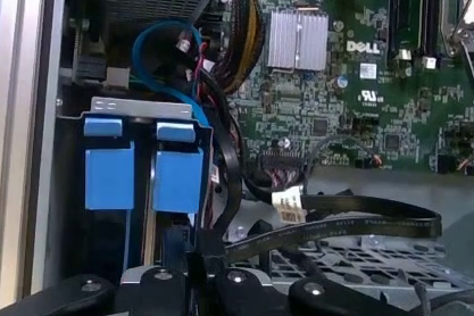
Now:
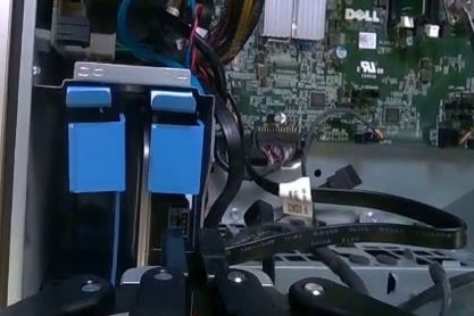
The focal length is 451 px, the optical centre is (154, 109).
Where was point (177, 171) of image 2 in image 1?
[178, 192]
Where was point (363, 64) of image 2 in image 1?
[364, 93]
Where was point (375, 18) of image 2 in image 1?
[376, 50]
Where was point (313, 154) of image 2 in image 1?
[315, 177]
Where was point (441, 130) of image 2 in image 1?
[440, 156]
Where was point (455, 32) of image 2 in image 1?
[453, 63]
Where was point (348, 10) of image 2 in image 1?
[349, 43]
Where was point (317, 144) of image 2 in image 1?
[319, 168]
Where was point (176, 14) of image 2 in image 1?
[186, 47]
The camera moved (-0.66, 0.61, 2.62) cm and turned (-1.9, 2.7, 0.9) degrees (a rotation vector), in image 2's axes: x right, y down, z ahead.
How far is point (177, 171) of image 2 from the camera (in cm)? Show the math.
In image 1: (178, 192)
Lens distortion: small
Corrected for the turn = (178, 192) rotated by (1.9, -2.7, -0.9) degrees = (158, 176)
Shift in x = 158 - 177 = -19 px
Pixels from centre = 158 - 154 = 4 px
Depth = (focal length × move right - pixels from centre × move ahead) / shift = (451 × (-0.66) - 4 × 2.62) / (-19) = (-297.66 - 10.48) / (-19) = -308.14 / (-19) = 16.2 cm
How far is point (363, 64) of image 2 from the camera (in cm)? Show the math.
In image 1: (364, 93)
Lens distortion: small
Corrected for the turn = (364, 93) rotated by (1.9, -2.7, -0.9) degrees = (339, 75)
Shift in x = 339 - 363 = -24 px
Pixels from centre = 339 - 154 = 185 px
Depth = (focal length × move right - pixels from centre × move ahead) / shift = (451 × (-0.66) - 185 × 2.62) / (-24) = (-297.66 - 484.7) / (-24) = -782.36 / (-24) = 32.6 cm
